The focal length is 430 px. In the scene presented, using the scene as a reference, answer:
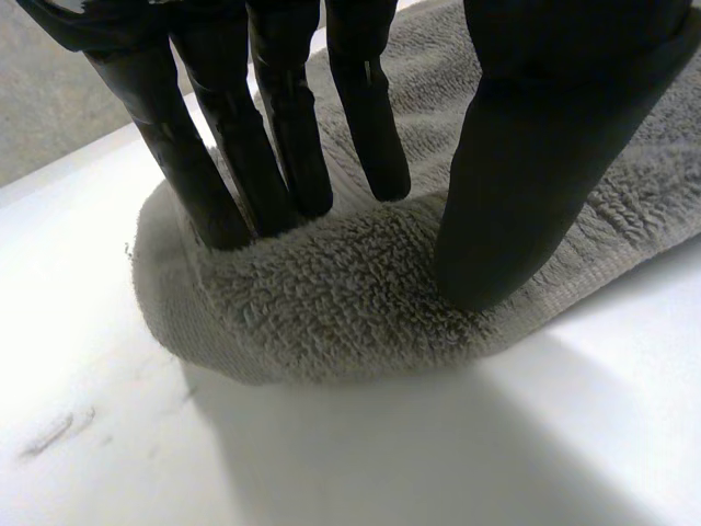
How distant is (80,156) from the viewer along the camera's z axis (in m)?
0.556

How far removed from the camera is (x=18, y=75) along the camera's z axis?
1.753ft

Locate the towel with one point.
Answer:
(351,296)

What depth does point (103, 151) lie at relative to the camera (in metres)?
0.529

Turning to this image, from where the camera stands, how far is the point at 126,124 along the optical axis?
606 millimetres

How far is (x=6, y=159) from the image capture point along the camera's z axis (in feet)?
1.848

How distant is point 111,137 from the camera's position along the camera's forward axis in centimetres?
57.5
